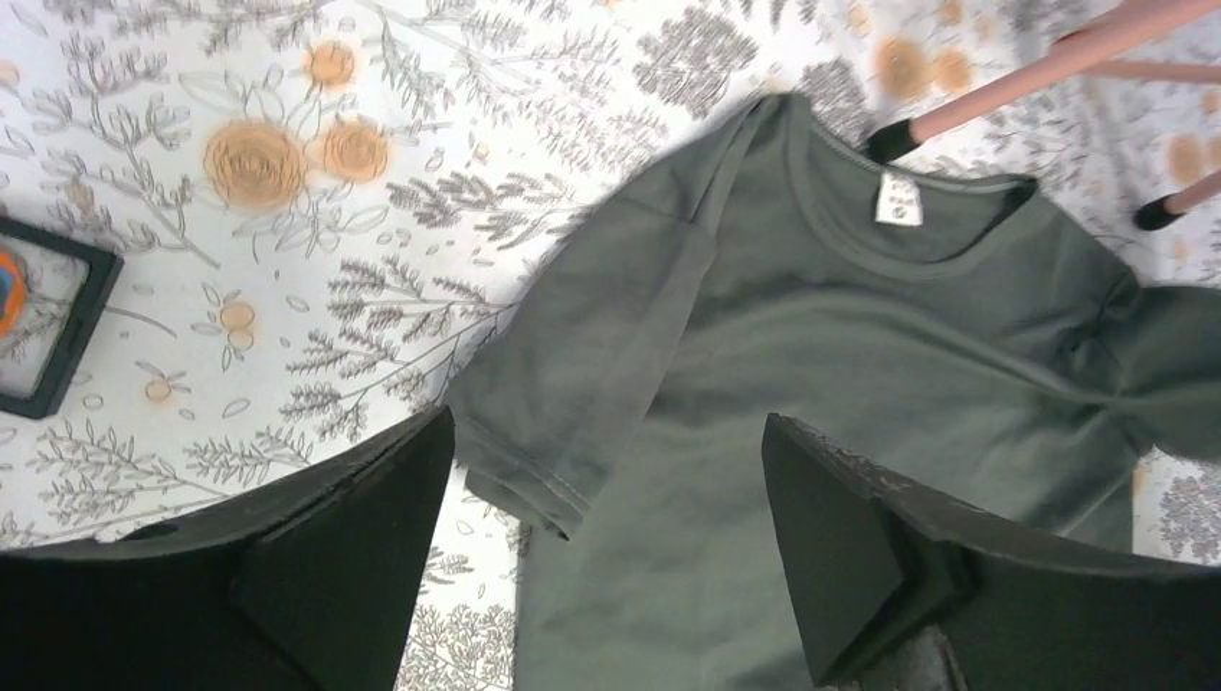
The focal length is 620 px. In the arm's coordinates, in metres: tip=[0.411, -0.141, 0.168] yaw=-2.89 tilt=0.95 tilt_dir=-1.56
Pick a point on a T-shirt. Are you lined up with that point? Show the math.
T-shirt: pixel (864, 375)
Where the gripper would land if lowered straight down: (505, 403)
Error right in the image ≈ 0.210 m
Error up in the image ≈ 0.015 m
Image right, in the arm's axes = (cos(yaw), sin(yaw)) = (cos(-2.89), sin(-2.89)) = (-0.969, -0.249)
Image up, in the arm's axes = (-sin(yaw), cos(yaw)) = (0.249, -0.969)
Move = error right × image right + error up × image up = 0.210 × (-0.969, -0.249) + 0.015 × (0.249, -0.969) = (-0.200, -0.067) m
Target = tip + move = (0.411, -0.141) + (-0.200, -0.067) = (0.211, -0.208) m
Length of the move = √((-0.200)² + (-0.067)²) = 0.211 m
Lined up (within 0.02 m)? 0.211 ≥ 0.02, so no
